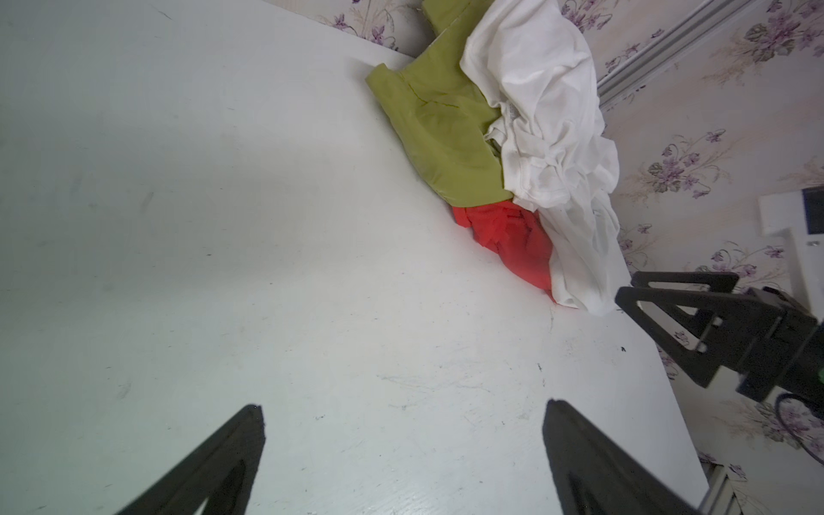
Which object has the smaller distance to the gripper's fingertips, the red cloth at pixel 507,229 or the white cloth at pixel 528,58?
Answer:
red cloth
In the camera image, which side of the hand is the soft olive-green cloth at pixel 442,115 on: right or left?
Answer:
right
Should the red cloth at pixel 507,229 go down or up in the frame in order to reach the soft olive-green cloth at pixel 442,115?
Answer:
up
